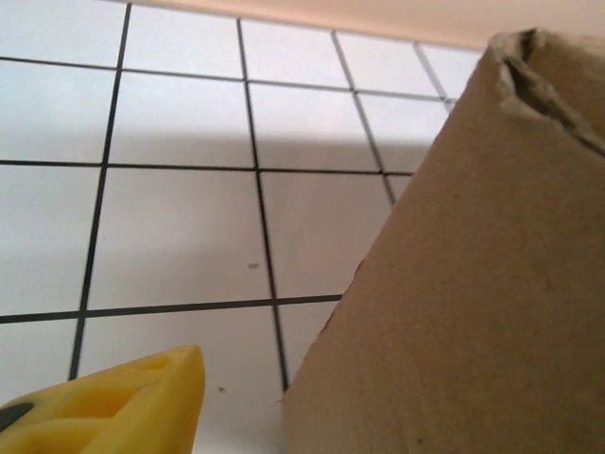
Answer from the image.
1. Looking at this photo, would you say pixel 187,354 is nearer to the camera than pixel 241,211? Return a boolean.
True
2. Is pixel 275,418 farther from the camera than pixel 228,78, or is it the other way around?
Pixel 228,78
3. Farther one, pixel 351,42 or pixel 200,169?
Pixel 351,42
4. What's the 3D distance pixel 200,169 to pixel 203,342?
About 11.9 cm
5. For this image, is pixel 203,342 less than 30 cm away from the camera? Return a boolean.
True
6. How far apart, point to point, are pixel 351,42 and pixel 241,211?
About 25.5 cm
